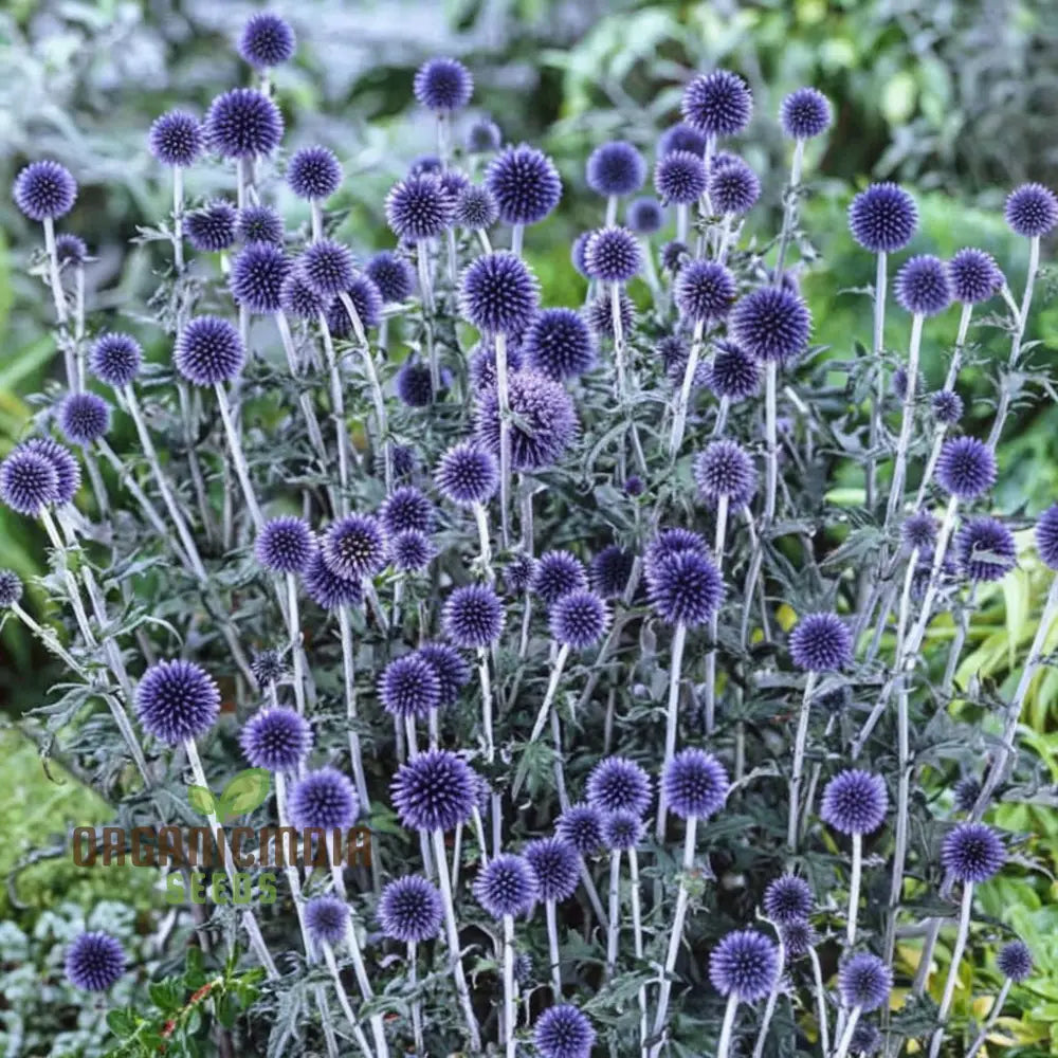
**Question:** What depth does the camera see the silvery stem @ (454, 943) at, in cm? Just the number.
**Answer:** 113.1

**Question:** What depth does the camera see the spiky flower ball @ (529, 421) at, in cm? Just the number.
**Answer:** 114.2

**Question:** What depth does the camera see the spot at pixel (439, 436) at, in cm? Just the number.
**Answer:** 124.7

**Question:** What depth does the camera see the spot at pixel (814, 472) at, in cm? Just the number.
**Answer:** 130.4

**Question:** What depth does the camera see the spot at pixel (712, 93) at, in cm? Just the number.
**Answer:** 126.8

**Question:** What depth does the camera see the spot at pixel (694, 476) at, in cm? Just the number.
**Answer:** 117.4

